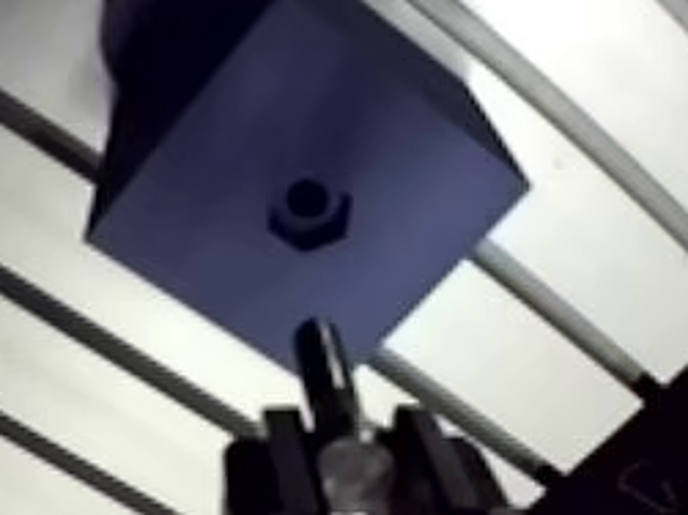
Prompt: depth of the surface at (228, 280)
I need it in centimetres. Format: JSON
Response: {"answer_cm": 25}

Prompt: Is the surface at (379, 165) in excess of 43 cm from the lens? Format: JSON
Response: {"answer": false}

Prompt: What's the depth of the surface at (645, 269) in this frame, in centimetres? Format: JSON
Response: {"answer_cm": 34}

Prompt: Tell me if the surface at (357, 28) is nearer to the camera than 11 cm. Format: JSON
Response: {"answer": false}

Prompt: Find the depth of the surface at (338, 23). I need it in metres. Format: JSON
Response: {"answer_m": 0.23}

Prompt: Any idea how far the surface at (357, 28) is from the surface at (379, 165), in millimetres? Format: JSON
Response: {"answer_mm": 33}

